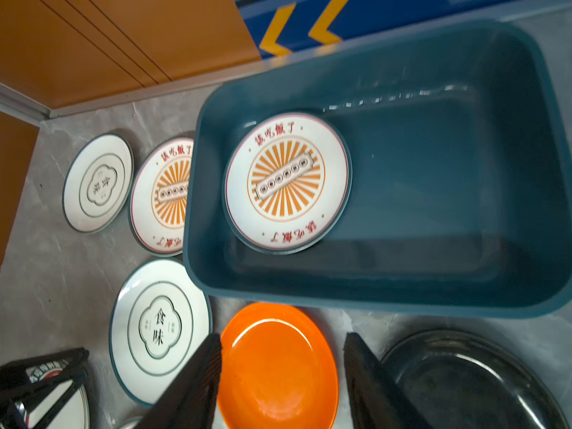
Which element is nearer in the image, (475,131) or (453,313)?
(453,313)

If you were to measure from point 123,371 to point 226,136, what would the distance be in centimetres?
35.2

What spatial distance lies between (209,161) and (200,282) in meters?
0.15

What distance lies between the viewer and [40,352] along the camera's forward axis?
1.399 feet

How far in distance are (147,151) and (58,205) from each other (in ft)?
0.79

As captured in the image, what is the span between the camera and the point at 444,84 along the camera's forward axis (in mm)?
273

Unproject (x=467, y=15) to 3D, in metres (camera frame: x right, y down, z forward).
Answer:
(0.237, -0.244, 0.312)

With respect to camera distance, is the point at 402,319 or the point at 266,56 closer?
the point at 402,319

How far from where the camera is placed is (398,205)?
0.917 feet

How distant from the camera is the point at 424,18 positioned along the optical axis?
32.7cm

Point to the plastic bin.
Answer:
[430, 297]

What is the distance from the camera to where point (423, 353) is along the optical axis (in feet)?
0.79

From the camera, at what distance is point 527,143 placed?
21.9 cm

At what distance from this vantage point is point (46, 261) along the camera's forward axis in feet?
1.54

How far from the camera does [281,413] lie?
0.915 feet

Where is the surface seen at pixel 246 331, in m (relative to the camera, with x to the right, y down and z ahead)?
(-0.050, 0.137, 0.305)

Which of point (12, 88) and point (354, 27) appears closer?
point (354, 27)

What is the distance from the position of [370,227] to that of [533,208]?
5.52 inches
